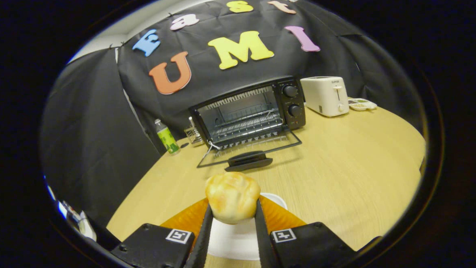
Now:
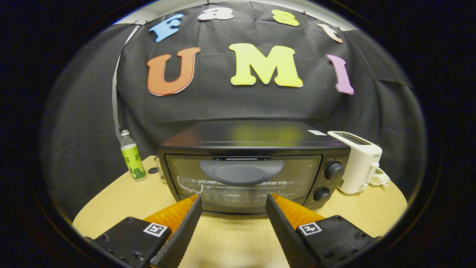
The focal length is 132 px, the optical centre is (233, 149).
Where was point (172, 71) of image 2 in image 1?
[173, 73]
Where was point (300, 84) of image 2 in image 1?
[272, 54]
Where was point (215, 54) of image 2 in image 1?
[200, 53]
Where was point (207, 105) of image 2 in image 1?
[210, 88]
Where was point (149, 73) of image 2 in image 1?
[155, 80]
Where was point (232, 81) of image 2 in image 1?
[220, 67]
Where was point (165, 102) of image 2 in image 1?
[177, 97]
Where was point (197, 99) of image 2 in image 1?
[200, 87]
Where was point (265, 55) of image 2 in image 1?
[237, 42]
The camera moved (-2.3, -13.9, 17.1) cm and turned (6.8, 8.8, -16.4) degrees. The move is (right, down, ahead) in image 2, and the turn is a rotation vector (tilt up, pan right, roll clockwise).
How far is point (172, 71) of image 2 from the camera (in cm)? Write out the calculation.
Same point in image 1: (173, 73)
Lens distortion: too large to triangulate
Depth ≈ 49.5 cm
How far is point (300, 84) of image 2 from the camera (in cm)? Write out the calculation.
Same point in image 1: (272, 54)
Lens distortion: too large to triangulate
Depth ≈ 49.9 cm
